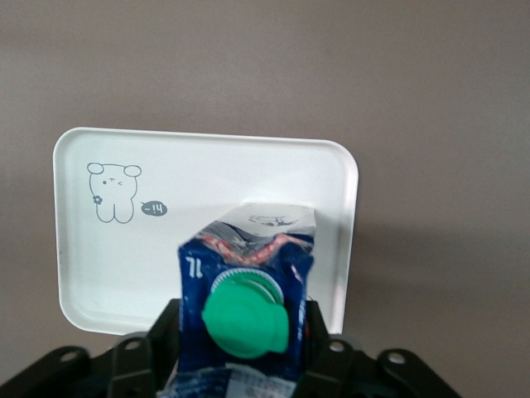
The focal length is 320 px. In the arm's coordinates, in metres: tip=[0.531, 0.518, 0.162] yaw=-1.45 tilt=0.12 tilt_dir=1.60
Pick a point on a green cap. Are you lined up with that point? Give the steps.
Green cap: pixel (245, 319)
Spot straight below the gripper: (245, 317)
Offset right in the picture: about 0.006 m
Offset up in the picture: about 0.018 m
Picture right, in the arm's axes = (cos(yaw), sin(yaw)) = (cos(-1.45), sin(-1.45)) = (0.121, -0.993)
Picture up, in the arm's axes = (-sin(yaw), cos(yaw)) = (0.993, 0.121)
Move = offset right * picture right + offset up * picture up = 0.006 * (0.121, -0.993) + 0.018 * (0.993, 0.121) = (0.019, -0.004) m
Target = tip + move = (0.531, 0.518) + (0.019, -0.004) = (0.550, 0.514) m
Length of the move = sqrt(0.019^2 + (-0.004)^2) = 0.019 m
Lined up (within 0.02 m)? 0.019 < 0.02, so yes
